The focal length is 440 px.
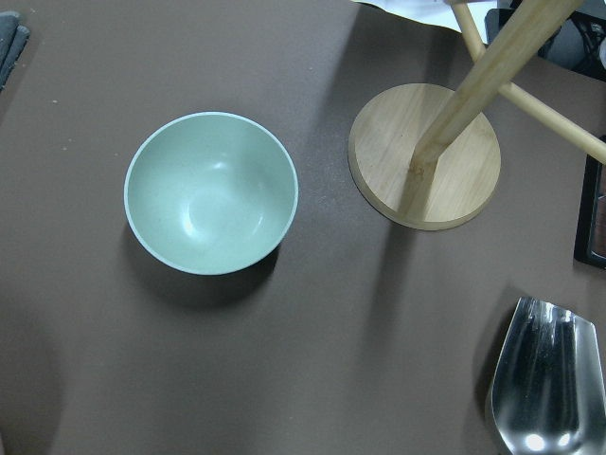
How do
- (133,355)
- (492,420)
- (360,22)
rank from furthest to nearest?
(360,22) → (133,355) → (492,420)

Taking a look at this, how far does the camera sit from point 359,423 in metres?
0.36

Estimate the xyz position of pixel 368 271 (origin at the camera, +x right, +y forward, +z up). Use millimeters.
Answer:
(58, 393, -41)

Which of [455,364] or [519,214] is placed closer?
[455,364]

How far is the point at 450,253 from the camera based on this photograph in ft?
1.33

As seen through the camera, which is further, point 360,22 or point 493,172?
point 360,22

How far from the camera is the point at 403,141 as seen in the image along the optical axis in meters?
0.42

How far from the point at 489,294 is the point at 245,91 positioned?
299mm

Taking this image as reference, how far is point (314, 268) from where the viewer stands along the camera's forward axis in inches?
15.34

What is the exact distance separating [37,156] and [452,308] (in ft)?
1.30

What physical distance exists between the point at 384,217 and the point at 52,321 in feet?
0.98

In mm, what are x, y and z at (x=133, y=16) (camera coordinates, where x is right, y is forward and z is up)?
(-173, 441, 211)

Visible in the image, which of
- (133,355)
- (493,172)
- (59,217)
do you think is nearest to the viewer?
(133,355)

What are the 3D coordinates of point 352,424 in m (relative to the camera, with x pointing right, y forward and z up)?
(0.040, 0.358, -0.162)

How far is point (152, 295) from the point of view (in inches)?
14.61

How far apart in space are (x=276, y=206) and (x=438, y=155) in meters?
0.16

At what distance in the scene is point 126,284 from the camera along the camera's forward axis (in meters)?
0.37

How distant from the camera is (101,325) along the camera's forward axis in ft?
1.19

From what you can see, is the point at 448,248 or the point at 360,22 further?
the point at 360,22

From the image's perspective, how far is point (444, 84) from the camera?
0.45 m

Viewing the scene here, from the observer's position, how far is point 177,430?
0.34 meters

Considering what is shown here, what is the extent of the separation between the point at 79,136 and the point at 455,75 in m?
0.38

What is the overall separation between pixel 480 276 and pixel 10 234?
1.364 ft
